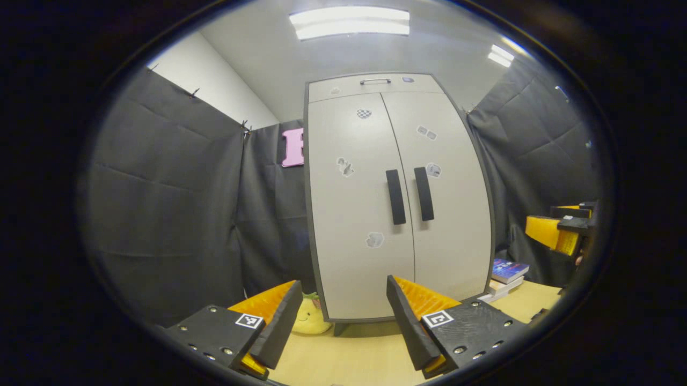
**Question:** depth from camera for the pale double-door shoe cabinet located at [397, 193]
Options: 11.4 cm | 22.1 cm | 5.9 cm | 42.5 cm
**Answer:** 42.5 cm

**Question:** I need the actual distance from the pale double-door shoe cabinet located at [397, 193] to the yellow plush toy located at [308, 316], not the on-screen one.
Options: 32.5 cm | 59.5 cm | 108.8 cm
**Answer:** 59.5 cm

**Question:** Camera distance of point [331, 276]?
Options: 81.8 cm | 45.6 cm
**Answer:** 45.6 cm

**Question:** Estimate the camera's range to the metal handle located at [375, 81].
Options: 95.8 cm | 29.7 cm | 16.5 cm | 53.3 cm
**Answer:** 53.3 cm

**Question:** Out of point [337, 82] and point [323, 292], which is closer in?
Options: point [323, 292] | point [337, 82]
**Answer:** point [323, 292]

